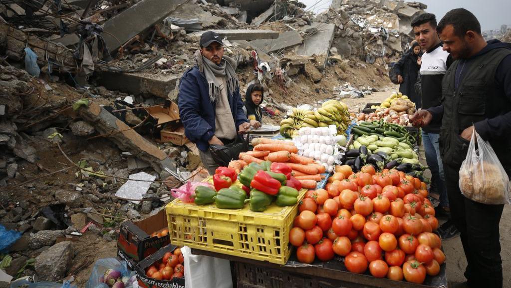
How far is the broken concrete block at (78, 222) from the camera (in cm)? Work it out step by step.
Edge pixels: (78, 212), (78, 230)
Actual size ≈ 26.7 cm
Size in pixels = 230 - 212 = 18 px
Focal length ≈ 300 px
Depth = focal length · actual size / size in pixels = 300 · 26.7 / 18 = 445.0 cm
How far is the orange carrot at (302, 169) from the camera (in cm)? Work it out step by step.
Edge pixels: (286, 163), (318, 171)
Actual size ≈ 30.1 cm
Size in pixels = √((318 - 286)² + (171 - 163)²) = 33 px
Depth = focal length · actual size / size in pixels = 300 · 30.1 / 33 = 273.6 cm
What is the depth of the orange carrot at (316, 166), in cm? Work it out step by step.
Edge pixels: (309, 163), (322, 173)
Actual size ≈ 15.5 cm
Size in pixels = √((322 - 309)² + (173 - 163)²) = 16 px
Depth = focal length · actual size / size in pixels = 300 · 15.5 / 16 = 290.6 cm
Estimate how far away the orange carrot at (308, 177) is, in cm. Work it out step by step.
Edge pixels: (295, 177), (322, 176)
Actual size ≈ 24.1 cm
Size in pixels = √((322 - 295)² + (177 - 176)²) = 27 px
Depth = focal length · actual size / size in pixels = 300 · 24.1 / 27 = 267.8 cm
